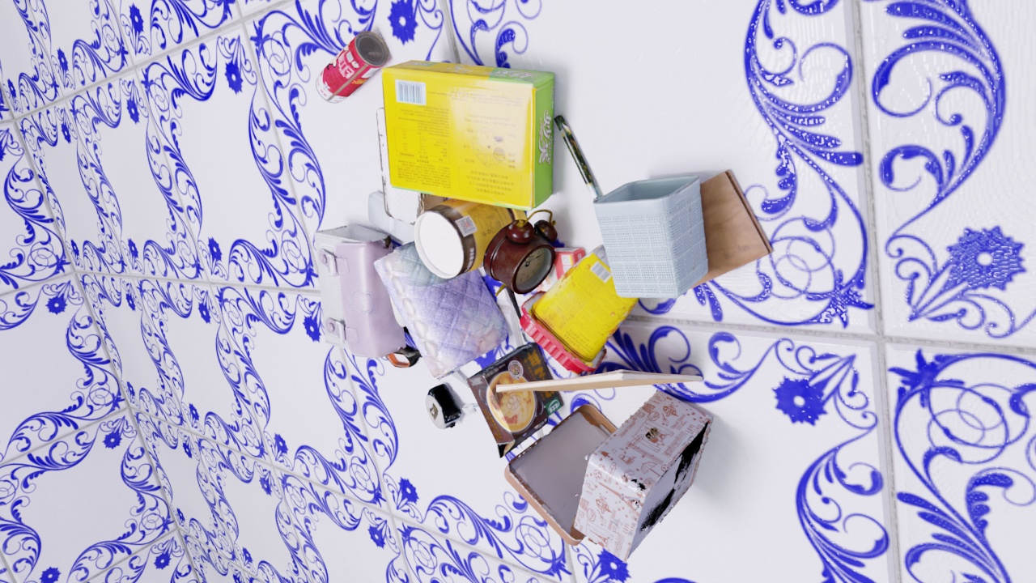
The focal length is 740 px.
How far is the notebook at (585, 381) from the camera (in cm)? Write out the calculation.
Endpoints: (495, 390), (699, 376)
Physical size ≈ 25.3 cm
Apparent size = √((699 − 495)² + (390 − 376)²) = 204 px
Depth = focal length × physical size ÷ apparent size = 740 × 25.3 ÷ 204 = 91.8 cm
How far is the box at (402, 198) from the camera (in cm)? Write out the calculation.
Endpoints: (377, 109), (442, 201)
Physical size ≈ 16.2 cm
Apparent size = √((442 − 377)² + (201 − 109)²) = 113 px
Depth = focal length × physical size ÷ apparent size = 740 × 16.2 ÷ 113 = 106.1 cm
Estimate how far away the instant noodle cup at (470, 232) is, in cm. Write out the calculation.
Endpoints: (418, 217), (525, 217)
Physical size ≈ 14.4 cm
Apparent size = 525 − 418 = 107 px
Depth = focal length × physical size ÷ apparent size = 740 × 14.4 ÷ 107 = 99.6 cm
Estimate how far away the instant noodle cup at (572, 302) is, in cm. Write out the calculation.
Endpoints: (524, 331), (609, 266)
Physical size ≈ 12.7 cm
Apparent size = √((609 − 524)² + (331 − 266)²) = 107 px
Depth = focal length × physical size ÷ apparent size = 740 × 12.7 ÷ 107 = 87.8 cm
